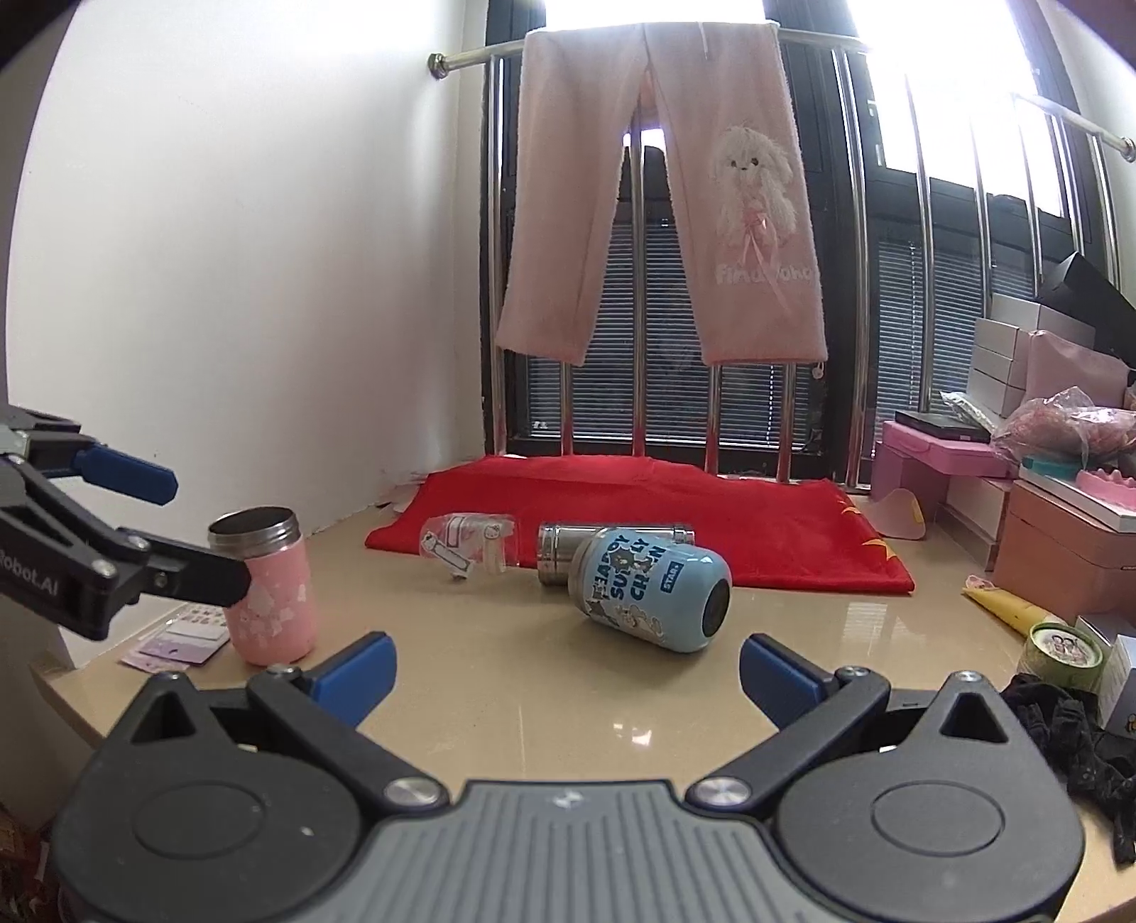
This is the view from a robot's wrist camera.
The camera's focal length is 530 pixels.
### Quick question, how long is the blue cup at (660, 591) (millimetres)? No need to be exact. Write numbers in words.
One hundred twenty-nine millimetres.

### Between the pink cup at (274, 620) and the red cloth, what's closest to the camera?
The pink cup.

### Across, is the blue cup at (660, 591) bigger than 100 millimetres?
No.

